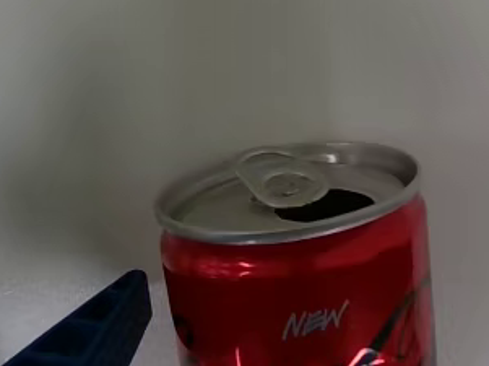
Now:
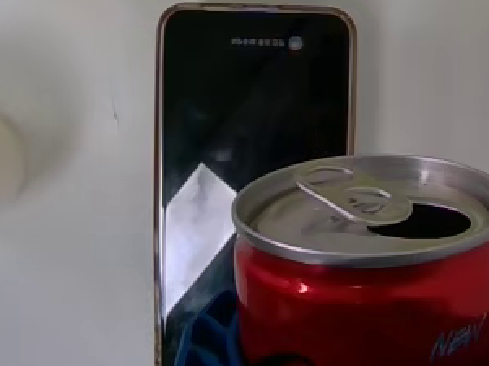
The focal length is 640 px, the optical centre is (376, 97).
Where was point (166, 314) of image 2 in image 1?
out of view
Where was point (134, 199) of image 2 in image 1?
out of view
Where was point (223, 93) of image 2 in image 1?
out of view
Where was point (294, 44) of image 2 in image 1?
out of view
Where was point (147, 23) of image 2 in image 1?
out of view
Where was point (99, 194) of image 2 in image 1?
out of view
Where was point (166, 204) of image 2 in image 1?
out of view
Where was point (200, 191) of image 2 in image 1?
out of view
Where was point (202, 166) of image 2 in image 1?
out of view
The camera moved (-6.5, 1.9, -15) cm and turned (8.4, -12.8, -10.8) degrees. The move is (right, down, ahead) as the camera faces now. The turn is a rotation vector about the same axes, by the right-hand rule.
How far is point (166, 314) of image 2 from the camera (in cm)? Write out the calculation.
In image 1: out of view, so can't triangulate
Depth ~ 26.0 cm
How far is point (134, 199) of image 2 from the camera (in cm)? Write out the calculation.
In image 1: out of view, so can't triangulate
Depth ~ 29.5 cm
